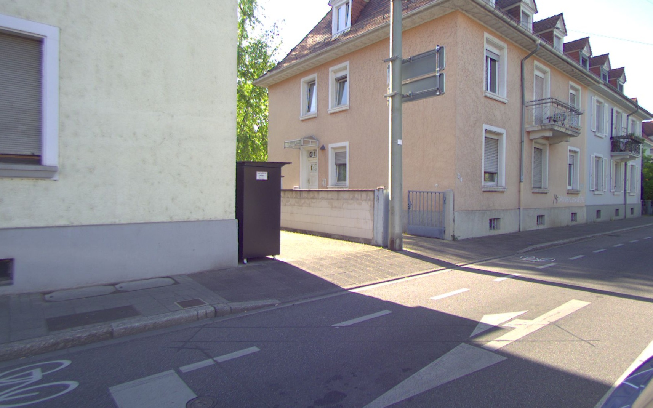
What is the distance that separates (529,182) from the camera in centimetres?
1547

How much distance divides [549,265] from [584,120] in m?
15.3

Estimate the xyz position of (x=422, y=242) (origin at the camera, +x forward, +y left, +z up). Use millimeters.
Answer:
(10922, -2771, -1068)

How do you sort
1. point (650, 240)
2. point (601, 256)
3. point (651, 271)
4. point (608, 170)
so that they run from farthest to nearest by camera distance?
point (608, 170) > point (650, 240) > point (601, 256) > point (651, 271)

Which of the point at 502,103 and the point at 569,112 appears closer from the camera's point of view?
the point at 502,103

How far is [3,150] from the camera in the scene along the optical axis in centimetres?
522

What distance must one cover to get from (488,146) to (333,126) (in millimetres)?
6479

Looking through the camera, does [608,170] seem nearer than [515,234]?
No

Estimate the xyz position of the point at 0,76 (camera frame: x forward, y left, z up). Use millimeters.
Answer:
(5129, 4422, 1669)

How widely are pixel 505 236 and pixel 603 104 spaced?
51.2 ft

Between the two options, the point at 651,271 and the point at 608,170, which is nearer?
the point at 651,271

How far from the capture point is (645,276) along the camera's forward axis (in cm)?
724

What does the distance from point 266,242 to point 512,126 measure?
37.1ft

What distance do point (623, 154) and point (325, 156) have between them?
63.6 feet

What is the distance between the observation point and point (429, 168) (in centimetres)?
1286

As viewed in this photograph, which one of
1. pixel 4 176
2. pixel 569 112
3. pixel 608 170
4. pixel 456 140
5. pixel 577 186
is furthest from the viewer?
pixel 608 170

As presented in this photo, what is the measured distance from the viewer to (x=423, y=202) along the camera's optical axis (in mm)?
13027

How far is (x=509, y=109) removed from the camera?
46.5 ft

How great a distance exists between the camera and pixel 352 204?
1080 centimetres

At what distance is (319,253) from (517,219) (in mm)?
9795

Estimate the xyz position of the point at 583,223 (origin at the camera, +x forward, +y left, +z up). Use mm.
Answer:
(18688, -12783, -937)

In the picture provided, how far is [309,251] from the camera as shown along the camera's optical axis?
8851 millimetres

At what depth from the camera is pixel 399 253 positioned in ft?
30.0
